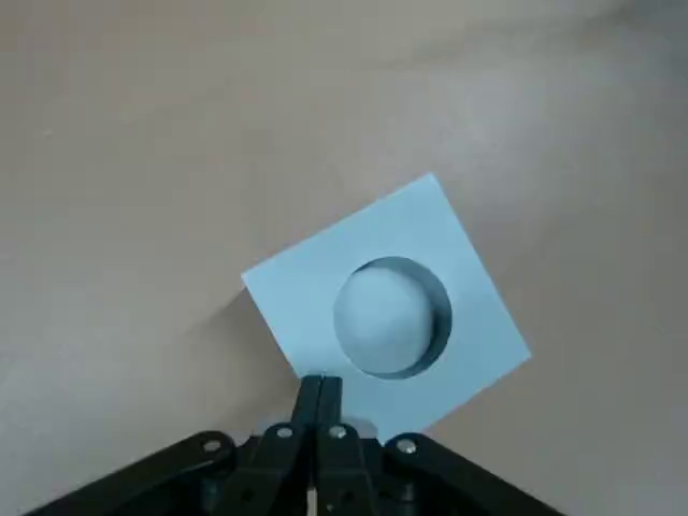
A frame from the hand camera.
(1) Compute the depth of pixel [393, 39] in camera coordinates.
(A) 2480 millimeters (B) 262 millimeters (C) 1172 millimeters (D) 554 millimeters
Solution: (B) 262 millimeters
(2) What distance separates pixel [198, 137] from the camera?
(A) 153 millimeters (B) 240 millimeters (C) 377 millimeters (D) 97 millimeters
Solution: (B) 240 millimeters
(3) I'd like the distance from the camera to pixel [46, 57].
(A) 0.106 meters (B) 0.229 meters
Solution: (B) 0.229 meters
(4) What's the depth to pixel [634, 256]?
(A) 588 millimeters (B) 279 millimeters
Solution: (B) 279 millimeters
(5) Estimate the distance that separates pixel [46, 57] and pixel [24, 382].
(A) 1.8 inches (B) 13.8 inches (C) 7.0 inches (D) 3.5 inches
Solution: (C) 7.0 inches
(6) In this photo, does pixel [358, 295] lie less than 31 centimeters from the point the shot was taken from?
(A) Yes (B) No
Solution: (A) Yes
